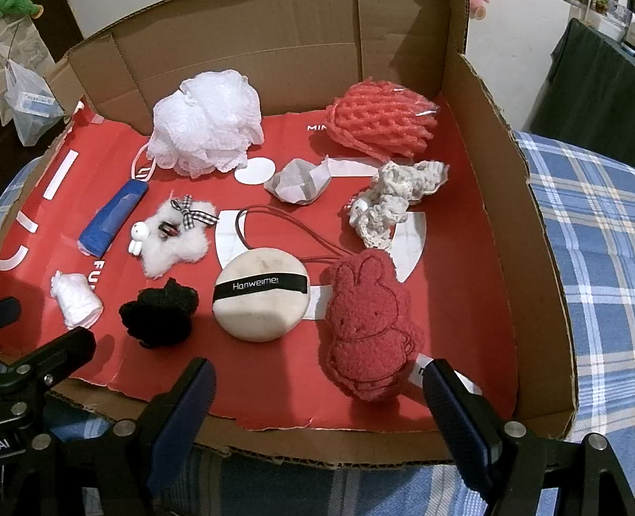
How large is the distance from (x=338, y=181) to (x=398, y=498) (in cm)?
19.9

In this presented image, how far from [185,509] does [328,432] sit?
0.09m

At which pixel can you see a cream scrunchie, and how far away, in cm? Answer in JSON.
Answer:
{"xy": [392, 196], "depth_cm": 16.2}

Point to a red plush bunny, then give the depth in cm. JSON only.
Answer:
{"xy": [369, 323], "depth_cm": 13.2}

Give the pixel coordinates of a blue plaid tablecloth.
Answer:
(631, 284)

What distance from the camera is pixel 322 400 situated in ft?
0.47

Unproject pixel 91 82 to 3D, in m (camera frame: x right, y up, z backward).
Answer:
(-0.227, 0.183, -0.227)

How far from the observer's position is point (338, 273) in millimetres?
157

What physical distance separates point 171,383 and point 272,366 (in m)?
0.06

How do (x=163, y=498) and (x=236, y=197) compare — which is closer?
(x=163, y=498)

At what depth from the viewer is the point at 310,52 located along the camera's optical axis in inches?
8.65

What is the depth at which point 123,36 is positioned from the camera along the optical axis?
19.3cm

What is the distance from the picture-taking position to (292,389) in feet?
0.48

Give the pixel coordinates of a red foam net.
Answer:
(379, 118)

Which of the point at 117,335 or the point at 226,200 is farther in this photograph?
the point at 226,200

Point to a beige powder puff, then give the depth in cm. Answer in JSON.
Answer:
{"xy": [260, 302], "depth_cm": 16.3}

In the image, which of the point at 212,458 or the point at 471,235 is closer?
the point at 212,458

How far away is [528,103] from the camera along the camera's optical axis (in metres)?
0.94

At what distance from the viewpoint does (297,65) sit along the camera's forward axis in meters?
0.23

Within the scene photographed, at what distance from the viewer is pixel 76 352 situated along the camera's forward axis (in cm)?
11.4

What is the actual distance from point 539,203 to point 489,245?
0.326 ft

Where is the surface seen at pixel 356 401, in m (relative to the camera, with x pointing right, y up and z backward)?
(0.019, -0.068, -0.141)
